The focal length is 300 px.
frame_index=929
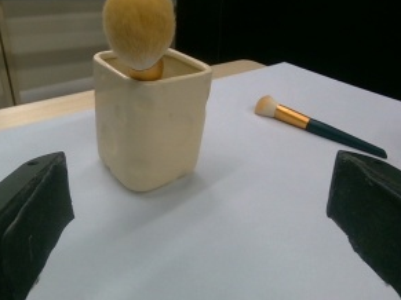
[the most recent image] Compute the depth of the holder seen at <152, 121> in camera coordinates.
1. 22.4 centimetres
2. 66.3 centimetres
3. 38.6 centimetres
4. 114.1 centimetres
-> 1. 22.4 centimetres
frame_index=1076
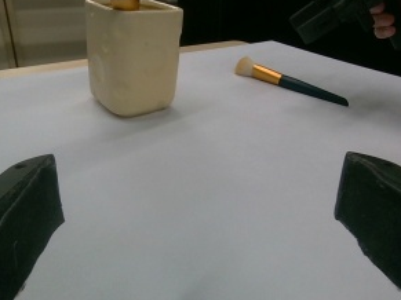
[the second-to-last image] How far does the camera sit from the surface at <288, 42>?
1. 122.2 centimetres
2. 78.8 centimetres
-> 1. 122.2 centimetres
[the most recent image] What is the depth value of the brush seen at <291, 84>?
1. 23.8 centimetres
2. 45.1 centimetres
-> 2. 45.1 centimetres
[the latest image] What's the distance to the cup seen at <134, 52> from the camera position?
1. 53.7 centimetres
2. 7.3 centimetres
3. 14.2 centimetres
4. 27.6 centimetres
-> 4. 27.6 centimetres
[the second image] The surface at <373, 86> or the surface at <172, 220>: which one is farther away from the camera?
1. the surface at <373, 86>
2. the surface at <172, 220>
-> 1. the surface at <373, 86>
